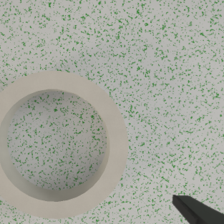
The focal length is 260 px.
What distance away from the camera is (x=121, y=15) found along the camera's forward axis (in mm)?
197

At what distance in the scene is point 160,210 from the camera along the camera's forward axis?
204 millimetres

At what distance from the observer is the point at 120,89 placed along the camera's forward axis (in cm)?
19.8

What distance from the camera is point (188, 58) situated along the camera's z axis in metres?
0.203

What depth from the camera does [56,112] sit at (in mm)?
193

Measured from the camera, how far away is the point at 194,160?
0.206 meters

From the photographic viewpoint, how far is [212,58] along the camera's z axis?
205 mm

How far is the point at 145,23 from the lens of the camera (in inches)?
7.83

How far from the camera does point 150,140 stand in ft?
0.662
